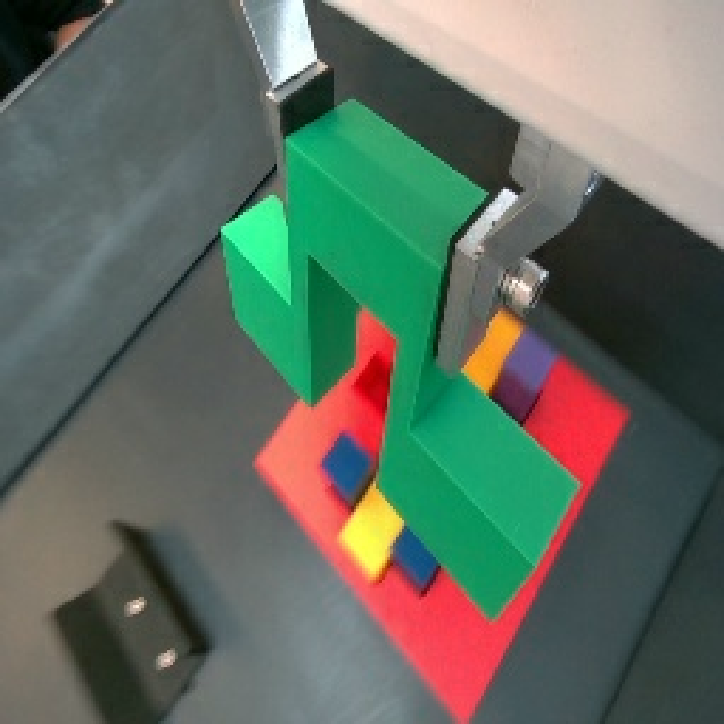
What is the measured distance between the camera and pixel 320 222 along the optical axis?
0.14 metres

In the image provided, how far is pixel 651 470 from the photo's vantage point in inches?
15.82

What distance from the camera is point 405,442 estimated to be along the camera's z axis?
6.20 inches

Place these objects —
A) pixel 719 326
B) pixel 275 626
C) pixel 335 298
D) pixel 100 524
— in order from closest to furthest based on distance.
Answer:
pixel 335 298 → pixel 719 326 → pixel 275 626 → pixel 100 524

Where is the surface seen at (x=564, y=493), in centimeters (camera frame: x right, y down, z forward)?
(6.9, 3.3, 14.4)

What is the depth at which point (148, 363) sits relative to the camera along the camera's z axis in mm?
507

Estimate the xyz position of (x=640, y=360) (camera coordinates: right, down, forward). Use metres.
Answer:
(0.271, -0.001, 0.414)

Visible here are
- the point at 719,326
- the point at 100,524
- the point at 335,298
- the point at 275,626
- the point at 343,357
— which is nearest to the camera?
the point at 335,298

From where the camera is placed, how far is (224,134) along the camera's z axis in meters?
0.54

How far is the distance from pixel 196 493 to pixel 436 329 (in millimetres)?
390

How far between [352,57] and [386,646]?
1.512 ft

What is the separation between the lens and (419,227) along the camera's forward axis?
0.388ft

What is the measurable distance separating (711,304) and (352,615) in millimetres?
351

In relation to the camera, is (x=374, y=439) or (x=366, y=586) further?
(x=374, y=439)

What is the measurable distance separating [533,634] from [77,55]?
62.6 centimetres

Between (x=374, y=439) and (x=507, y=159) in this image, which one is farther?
(x=507, y=159)

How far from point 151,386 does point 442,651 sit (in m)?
0.37

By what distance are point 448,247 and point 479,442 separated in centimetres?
6.2

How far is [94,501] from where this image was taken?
46.4 centimetres

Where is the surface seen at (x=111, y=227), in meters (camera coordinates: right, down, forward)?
(-0.274, -0.114, 0.496)

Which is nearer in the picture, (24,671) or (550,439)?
(550,439)

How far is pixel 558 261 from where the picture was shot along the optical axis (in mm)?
429

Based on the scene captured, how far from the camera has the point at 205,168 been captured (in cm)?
53.0
